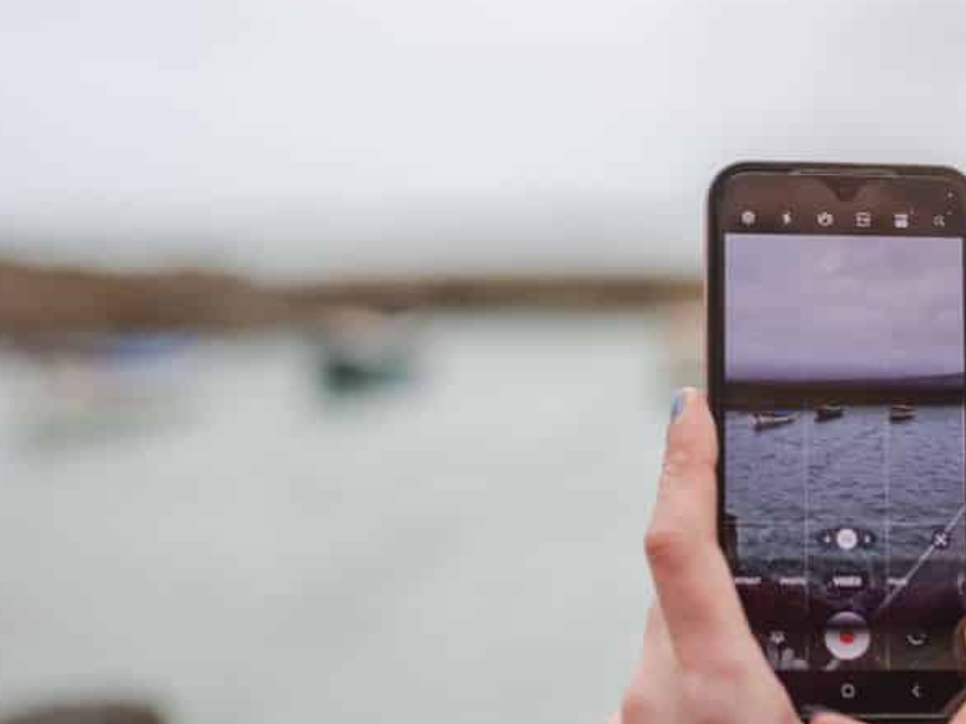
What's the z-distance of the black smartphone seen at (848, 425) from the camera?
66.5 cm
